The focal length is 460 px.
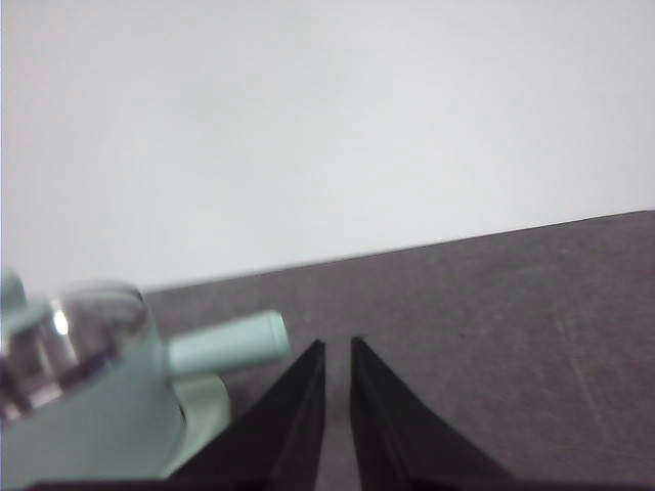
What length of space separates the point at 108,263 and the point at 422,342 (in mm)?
584

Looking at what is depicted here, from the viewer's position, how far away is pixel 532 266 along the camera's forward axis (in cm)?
59.6

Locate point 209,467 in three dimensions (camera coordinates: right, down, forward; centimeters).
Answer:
(-1.9, 3.3, 6.9)

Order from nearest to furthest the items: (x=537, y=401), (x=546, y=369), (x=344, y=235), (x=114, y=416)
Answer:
(x=114, y=416) → (x=537, y=401) → (x=546, y=369) → (x=344, y=235)

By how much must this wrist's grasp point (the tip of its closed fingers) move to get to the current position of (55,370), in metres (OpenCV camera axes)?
(-0.150, 0.038, 0.124)

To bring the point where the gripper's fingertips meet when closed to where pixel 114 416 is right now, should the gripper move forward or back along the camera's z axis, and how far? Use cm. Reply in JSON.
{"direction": "forward", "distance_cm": 13.5}

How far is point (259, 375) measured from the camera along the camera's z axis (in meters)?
0.47

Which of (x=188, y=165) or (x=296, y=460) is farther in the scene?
(x=188, y=165)

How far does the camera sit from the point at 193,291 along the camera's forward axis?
76.0 centimetres

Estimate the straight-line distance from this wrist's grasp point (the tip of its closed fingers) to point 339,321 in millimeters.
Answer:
435

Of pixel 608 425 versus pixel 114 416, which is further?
pixel 608 425

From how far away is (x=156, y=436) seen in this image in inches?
11.26

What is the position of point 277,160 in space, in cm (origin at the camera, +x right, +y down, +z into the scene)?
(-9.0, -13.1, 71.8)

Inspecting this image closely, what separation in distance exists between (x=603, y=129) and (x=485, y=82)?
18.3cm

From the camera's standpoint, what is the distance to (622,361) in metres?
0.39

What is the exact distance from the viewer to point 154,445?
28.3cm

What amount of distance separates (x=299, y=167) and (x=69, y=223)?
40.5 cm

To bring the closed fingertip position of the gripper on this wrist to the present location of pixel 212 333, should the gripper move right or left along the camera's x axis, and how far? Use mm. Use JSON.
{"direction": "left", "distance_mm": 83}

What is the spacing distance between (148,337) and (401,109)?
512 mm

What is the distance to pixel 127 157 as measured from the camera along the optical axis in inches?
28.91

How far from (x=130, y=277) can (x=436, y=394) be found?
2.003ft

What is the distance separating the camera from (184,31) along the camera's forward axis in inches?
26.24

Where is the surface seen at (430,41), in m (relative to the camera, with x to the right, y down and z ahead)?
(0.132, -0.284, 0.648)

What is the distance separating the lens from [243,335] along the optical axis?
0.30 metres

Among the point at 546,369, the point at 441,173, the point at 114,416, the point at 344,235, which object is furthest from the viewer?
the point at 344,235

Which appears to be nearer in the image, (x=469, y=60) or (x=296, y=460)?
(x=296, y=460)

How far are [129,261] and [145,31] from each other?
370 millimetres
